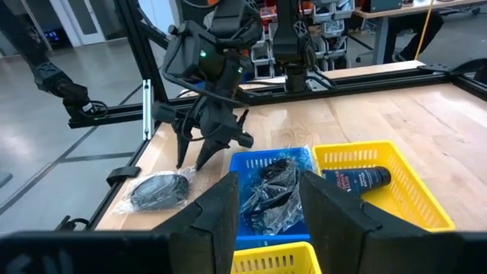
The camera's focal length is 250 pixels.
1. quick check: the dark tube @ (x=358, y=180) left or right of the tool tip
right
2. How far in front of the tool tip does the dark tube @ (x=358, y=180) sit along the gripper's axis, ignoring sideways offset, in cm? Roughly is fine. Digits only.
19
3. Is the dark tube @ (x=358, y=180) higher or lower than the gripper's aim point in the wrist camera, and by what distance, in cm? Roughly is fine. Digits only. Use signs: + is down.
+11
